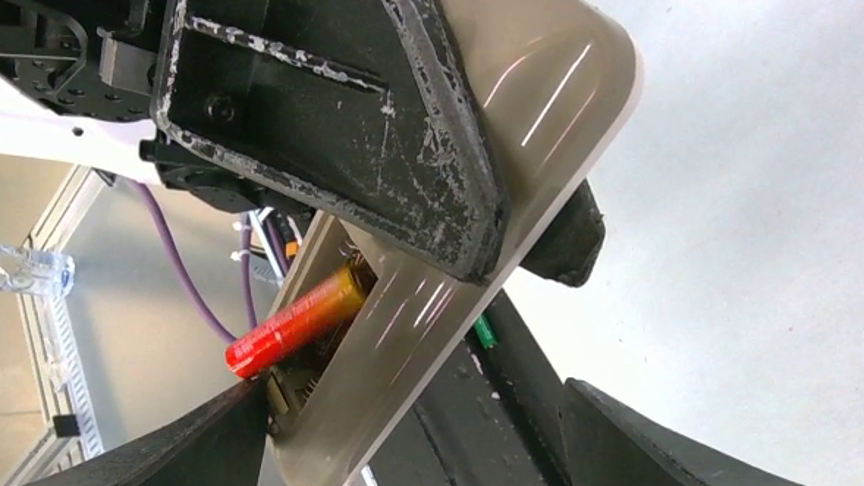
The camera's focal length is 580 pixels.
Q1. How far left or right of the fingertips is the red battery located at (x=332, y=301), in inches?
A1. Left by 0.7 inches.

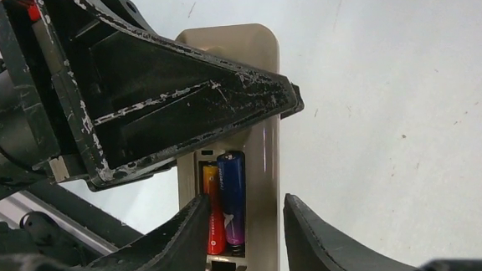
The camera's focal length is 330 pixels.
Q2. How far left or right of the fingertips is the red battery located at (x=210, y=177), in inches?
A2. Left by 0.7 inches.

